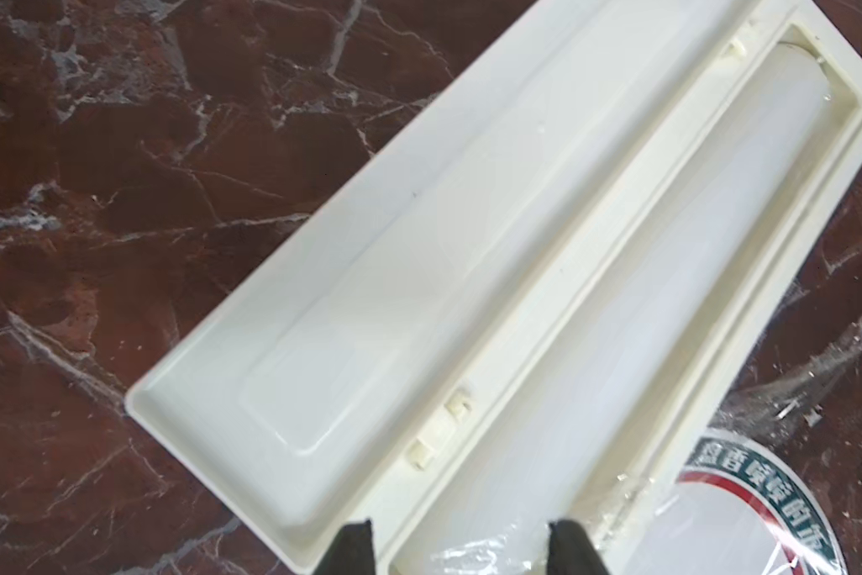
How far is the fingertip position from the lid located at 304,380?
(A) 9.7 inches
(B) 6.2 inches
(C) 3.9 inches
(C)
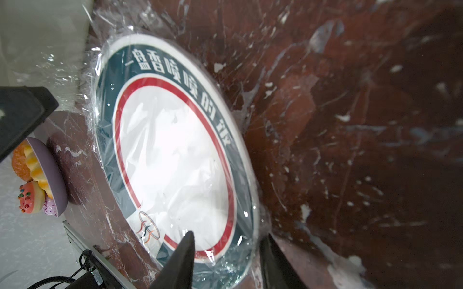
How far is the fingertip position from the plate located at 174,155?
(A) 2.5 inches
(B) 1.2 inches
(A)
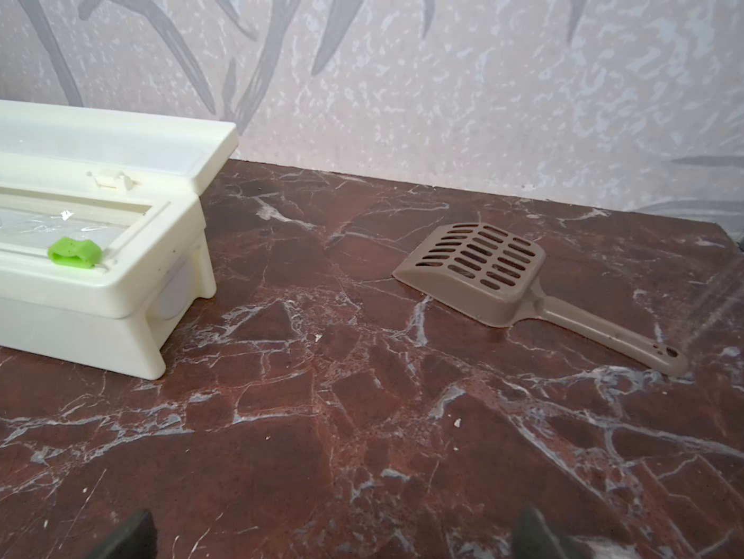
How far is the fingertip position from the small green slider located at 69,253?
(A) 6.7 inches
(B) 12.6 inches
(A)
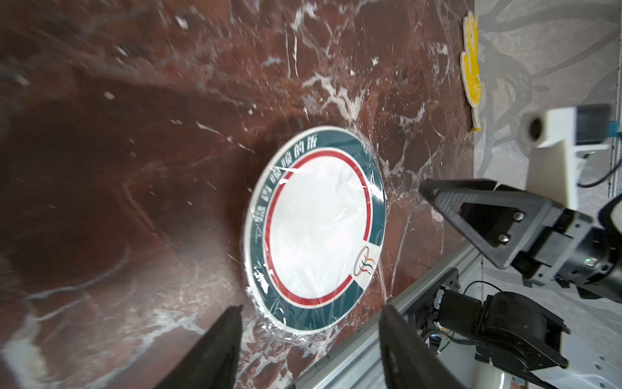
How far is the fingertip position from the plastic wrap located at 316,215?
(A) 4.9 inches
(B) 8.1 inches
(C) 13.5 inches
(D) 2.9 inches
(A)
